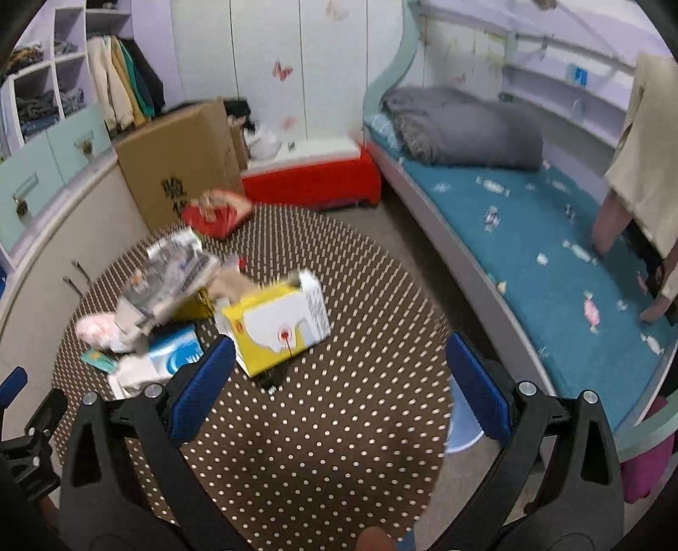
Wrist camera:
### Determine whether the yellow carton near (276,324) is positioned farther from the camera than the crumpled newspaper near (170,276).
No.

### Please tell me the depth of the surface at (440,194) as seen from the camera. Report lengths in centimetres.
97

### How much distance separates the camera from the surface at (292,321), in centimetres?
22

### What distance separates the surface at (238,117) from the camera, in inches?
48

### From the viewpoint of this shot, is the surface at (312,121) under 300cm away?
Yes.

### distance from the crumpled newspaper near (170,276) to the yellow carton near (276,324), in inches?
6

